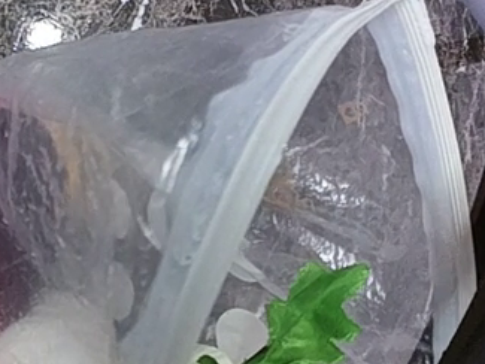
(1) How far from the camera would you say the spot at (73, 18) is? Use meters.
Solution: around 0.297 m
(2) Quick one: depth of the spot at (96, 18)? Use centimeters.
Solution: around 30.7 cm
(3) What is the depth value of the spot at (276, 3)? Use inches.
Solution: around 16.0 in
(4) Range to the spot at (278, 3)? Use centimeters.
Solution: around 40.8 cm
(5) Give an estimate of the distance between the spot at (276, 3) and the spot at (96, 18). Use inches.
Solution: around 6.4 in
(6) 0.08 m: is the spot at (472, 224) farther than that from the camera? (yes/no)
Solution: yes
